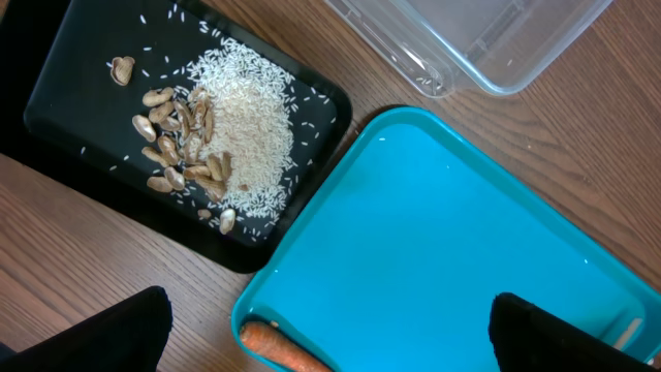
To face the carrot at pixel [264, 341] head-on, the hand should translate 65 millimetres to the left and 211 millimetres down.
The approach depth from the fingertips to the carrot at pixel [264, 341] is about 158 millimetres.
